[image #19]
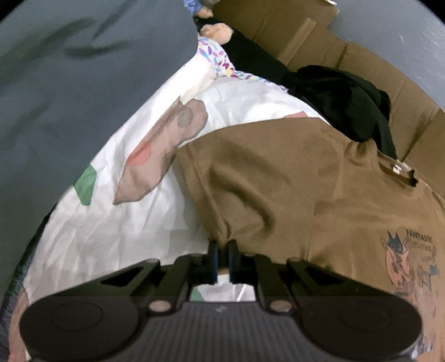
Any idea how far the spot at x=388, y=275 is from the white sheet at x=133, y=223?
about 34.9 cm
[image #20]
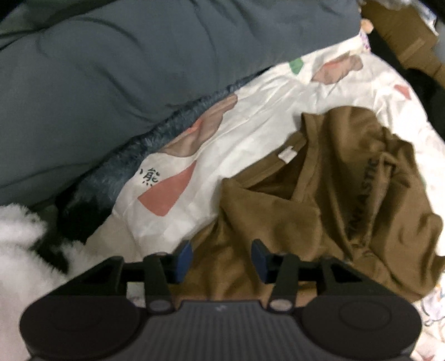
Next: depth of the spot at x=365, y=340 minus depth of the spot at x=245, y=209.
about -19.3 cm
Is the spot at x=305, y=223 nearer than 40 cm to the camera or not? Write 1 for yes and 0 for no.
1
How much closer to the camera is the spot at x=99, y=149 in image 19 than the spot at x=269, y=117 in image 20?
10.5 cm
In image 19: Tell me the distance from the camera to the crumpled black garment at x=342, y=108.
about 33.3 cm
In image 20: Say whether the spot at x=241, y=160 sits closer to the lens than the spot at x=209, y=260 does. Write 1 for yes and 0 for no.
0
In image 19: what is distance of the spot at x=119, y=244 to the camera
about 20.5 cm
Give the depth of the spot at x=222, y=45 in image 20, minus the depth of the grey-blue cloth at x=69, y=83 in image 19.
10.0 cm
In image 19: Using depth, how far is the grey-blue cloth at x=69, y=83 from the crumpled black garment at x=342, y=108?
about 43.7 cm
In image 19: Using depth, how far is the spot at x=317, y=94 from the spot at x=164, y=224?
about 37.7 cm
